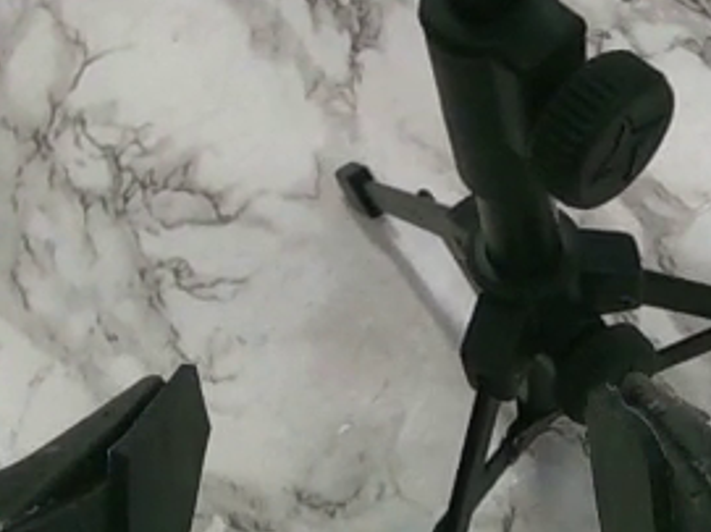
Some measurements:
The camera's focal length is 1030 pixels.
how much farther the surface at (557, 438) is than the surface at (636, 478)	15.7 cm
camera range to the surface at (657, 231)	29.6 cm
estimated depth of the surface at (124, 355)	31.3 cm
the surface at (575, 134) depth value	13.0 cm
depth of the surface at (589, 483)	26.4 cm
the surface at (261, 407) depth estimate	29.5 cm
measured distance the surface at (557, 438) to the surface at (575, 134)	15.6 cm
